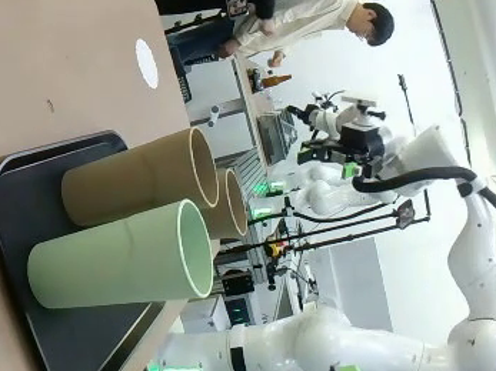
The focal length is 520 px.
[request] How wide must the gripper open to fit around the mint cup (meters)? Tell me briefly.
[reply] Maybe 0.072 m.
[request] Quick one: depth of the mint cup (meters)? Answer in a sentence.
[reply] The camera is 0.413 m from the mint cup.
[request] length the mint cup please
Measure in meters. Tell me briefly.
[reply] Around 0.166 m long.
